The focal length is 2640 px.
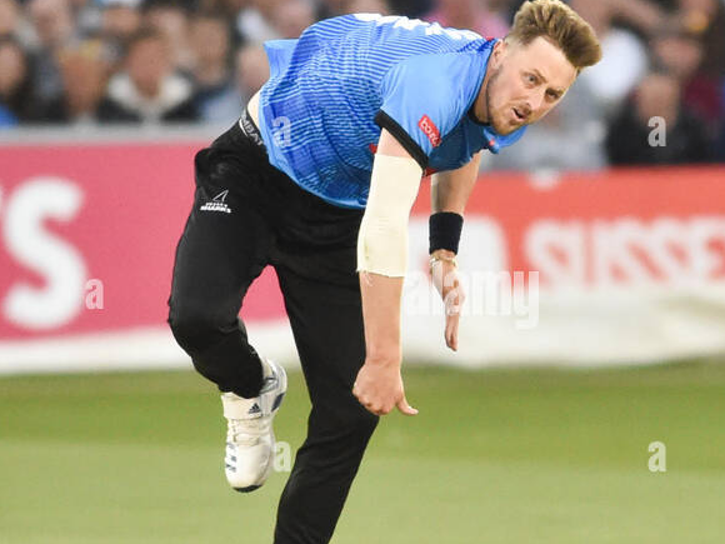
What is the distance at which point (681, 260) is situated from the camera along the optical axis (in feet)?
57.5

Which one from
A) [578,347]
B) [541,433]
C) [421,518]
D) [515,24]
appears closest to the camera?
[515,24]

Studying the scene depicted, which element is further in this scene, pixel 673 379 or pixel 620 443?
pixel 673 379

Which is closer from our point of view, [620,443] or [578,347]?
[620,443]

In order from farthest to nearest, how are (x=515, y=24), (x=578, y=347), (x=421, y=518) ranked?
(x=578, y=347)
(x=421, y=518)
(x=515, y=24)

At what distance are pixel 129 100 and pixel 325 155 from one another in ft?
32.8

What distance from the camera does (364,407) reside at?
8.11 metres

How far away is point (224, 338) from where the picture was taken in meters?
8.39

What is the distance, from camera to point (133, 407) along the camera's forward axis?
626 inches

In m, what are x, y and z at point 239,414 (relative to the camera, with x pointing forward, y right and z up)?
(8.88, -0.41, -0.48)

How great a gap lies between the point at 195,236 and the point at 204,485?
5012 millimetres

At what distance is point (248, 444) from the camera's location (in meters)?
8.90

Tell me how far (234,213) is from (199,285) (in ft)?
0.87

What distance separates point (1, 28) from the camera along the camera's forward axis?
18.7m

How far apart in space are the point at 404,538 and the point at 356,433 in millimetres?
3509

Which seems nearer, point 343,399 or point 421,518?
point 343,399

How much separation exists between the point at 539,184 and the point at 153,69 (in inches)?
109

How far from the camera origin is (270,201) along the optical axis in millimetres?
8366

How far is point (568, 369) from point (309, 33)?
31.1ft

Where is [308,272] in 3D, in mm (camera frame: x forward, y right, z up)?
(8339, -171, 0)

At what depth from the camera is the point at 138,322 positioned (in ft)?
55.8

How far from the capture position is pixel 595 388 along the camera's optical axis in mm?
16688

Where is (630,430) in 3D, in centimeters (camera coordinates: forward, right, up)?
(1484, 151, -90)
